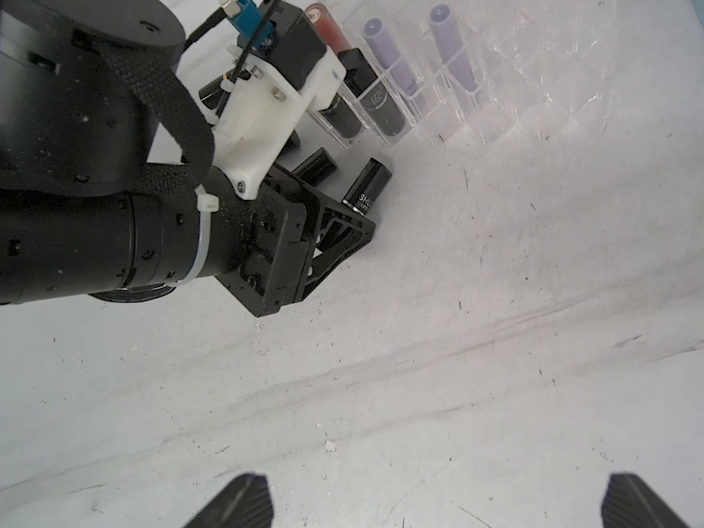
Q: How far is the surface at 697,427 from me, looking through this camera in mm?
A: approx. 210 millimeters
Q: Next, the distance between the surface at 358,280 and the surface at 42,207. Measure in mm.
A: approx. 193 millimeters
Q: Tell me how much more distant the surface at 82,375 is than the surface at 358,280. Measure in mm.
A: approx. 106 millimeters
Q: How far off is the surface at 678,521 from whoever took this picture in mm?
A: approx. 69 millimeters
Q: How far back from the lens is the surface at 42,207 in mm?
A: approx. 177 millimeters
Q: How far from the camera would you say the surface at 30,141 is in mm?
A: approx. 159 millimeters
